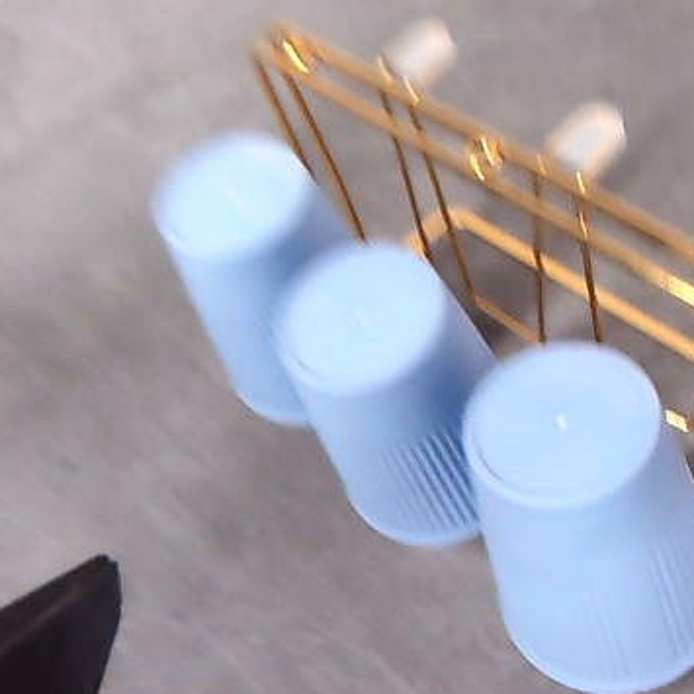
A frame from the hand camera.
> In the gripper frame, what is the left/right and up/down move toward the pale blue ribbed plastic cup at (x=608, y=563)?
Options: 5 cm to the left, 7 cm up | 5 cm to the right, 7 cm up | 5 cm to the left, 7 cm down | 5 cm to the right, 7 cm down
5 cm to the right, 7 cm down
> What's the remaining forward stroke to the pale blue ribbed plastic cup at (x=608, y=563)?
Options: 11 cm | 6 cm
11 cm
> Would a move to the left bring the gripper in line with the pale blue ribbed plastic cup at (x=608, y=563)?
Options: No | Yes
No
